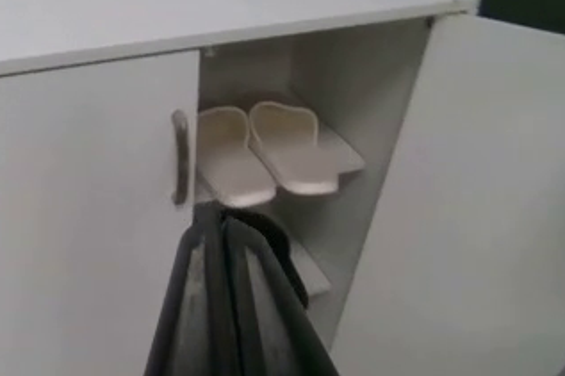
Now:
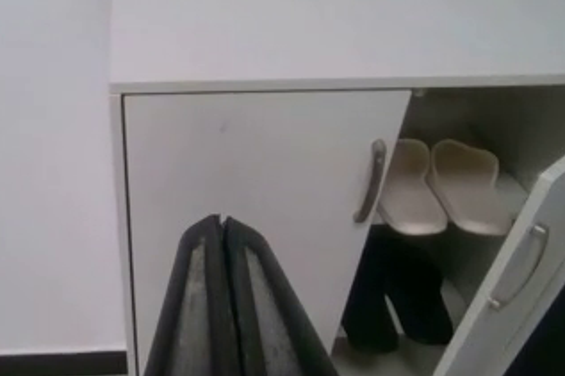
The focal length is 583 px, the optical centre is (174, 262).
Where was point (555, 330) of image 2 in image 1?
hidden
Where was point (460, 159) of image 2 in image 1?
[279, 120]
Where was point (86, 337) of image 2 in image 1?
out of view
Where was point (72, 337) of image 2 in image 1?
out of view
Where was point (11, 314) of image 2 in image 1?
out of view
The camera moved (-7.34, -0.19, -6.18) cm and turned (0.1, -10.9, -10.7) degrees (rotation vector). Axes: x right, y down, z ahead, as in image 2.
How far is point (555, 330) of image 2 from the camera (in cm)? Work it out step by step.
Match in image 1: hidden, so can't triangulate
Depth ≈ 93.1 cm
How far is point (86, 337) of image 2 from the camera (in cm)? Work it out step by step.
Match in image 1: out of view, so can't triangulate
Depth ≈ 115.4 cm
